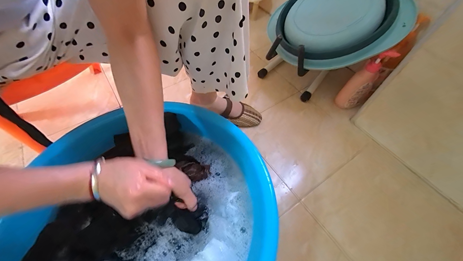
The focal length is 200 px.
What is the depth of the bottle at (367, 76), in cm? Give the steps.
Opposite edges: (392, 49), (340, 107)
Actual span ≈ 25.4 cm
Apparent span = √((392 − 340)² + (107 − 49)²) = 78 px
Depth = focal length × actual span / apparent span = 200 × 25.4 / 78 = 65.1 cm
